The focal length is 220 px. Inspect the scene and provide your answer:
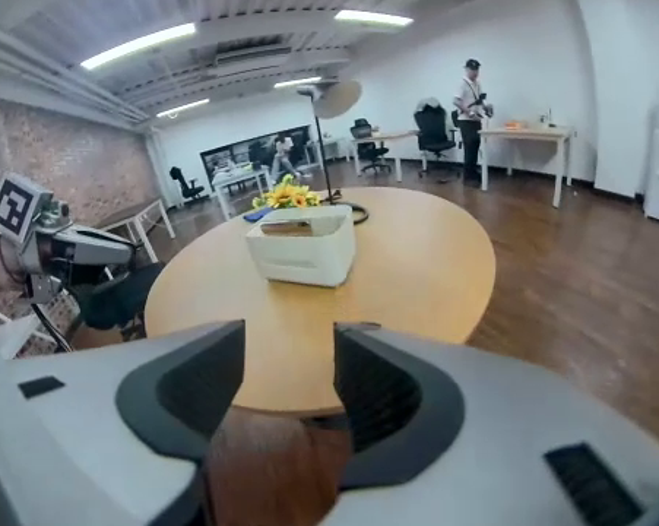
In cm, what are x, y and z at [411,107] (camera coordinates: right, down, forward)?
(146.3, -246.9, 303.7)

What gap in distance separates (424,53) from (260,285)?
3.916 metres

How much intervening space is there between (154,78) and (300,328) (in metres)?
4.236

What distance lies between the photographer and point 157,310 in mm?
427

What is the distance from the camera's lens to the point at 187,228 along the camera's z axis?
316.3 cm

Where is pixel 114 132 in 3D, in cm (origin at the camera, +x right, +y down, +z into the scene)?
(-390.9, -224.1, 238.0)

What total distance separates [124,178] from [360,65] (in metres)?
5.000

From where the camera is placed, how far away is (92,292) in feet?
2.423

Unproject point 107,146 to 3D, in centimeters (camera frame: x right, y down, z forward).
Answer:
(-364.6, -176.3, 216.5)

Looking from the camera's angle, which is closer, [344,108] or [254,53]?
[344,108]

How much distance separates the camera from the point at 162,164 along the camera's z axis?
3868 millimetres

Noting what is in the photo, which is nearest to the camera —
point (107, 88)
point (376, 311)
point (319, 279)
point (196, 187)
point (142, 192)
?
point (376, 311)

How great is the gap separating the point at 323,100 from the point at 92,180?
3498 millimetres

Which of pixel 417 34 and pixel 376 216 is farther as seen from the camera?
pixel 417 34

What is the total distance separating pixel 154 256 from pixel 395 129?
169.72 inches

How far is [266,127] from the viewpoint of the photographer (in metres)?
4.131

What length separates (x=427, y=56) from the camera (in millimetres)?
2299

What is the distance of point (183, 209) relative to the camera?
427.6 cm

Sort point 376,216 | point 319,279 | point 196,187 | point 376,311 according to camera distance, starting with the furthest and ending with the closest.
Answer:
point 196,187 > point 376,216 > point 319,279 > point 376,311

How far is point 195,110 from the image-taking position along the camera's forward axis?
3.529m

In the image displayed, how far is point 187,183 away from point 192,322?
5283 millimetres

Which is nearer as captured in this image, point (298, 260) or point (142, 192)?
point (298, 260)

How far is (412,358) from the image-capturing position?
0.219 feet
